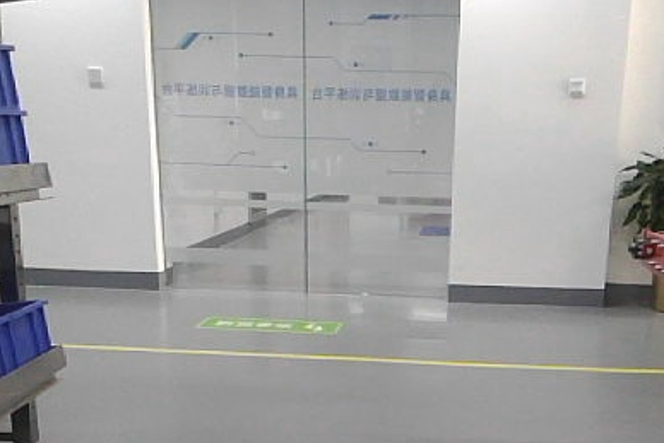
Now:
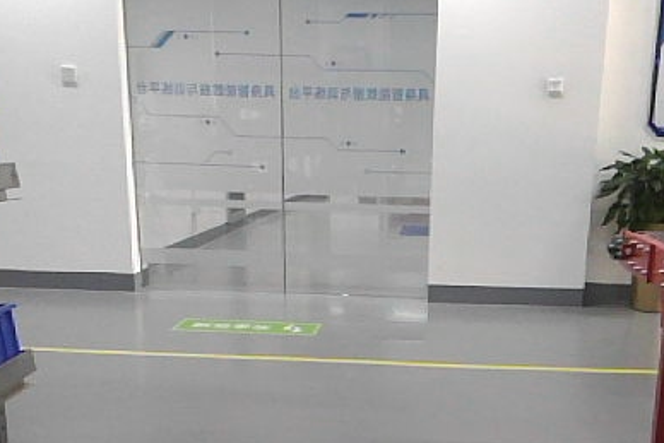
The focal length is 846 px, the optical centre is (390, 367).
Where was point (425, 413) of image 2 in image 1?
[445, 411]
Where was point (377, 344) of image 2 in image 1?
[398, 343]
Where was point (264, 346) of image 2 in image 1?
[286, 344]
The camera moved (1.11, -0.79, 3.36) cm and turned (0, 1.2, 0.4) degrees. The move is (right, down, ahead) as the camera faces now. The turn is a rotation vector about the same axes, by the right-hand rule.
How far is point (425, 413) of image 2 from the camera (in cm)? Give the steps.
Match in image 1: (445, 411)
Lens distortion: small
With the camera's turn undone = (445, 411) rotated by (0, -1.2, -0.4) degrees = (428, 411)
Parallax in x = 428 - 425 = 3 px, too small to triangulate
Depth ~ 307.2 cm
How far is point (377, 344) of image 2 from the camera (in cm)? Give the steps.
Match in image 1: (398, 343)
Lens distortion: small
With the camera's turn undone = (398, 343) rotated by (0, -1.2, -0.4) degrees = (380, 343)
Parallax in x = 380 - 377 = 3 px, too small to triangulate
Depth ~ 402.1 cm
